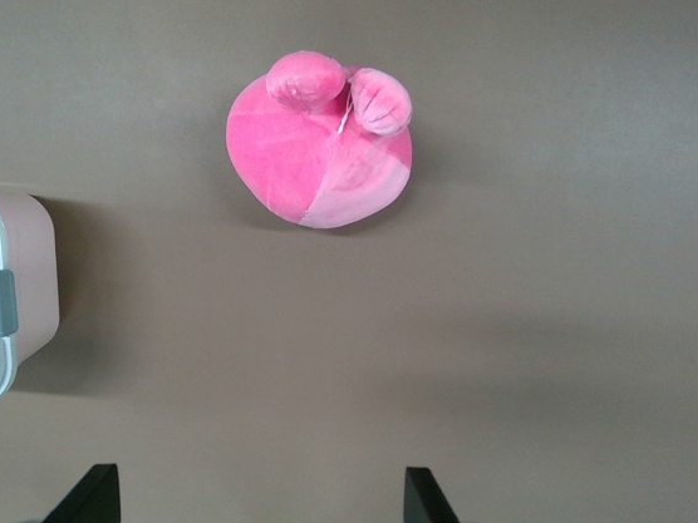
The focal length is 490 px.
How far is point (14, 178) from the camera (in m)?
0.580
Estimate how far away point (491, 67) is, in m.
0.517
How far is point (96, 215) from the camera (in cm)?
58.5
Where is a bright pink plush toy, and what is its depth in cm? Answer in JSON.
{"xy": [316, 131], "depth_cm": 40.3}
